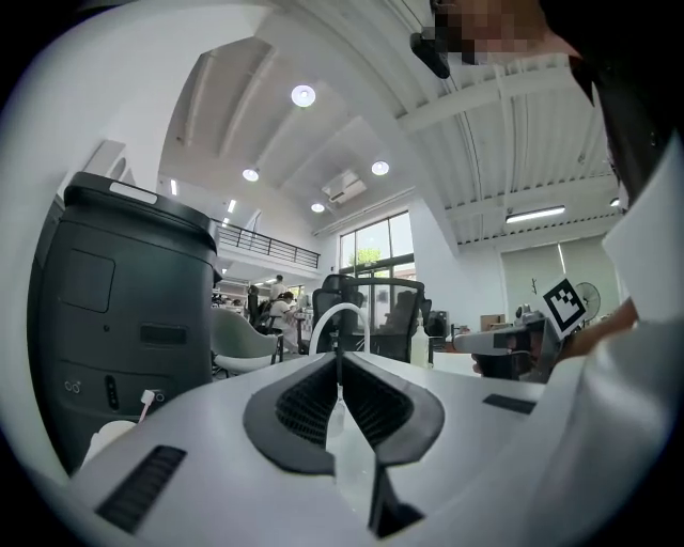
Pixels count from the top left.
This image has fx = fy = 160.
### Which object lies further away from the lens, the spot at pixel (215, 317) or the spot at pixel (252, 176)?
spot at pixel (252, 176)

### The spot at pixel (360, 186) vs the spot at pixel (192, 238), which is nearer the lens?
spot at pixel (192, 238)

### quick q: the spot at pixel (219, 149) under 2 m from the cam?
no

### What's the camera depth reading for the spot at pixel (227, 252), in m? Just the number.
4.53

### Depth of the spot at pixel (234, 230) from the viewer, in m? Just the number.
4.80

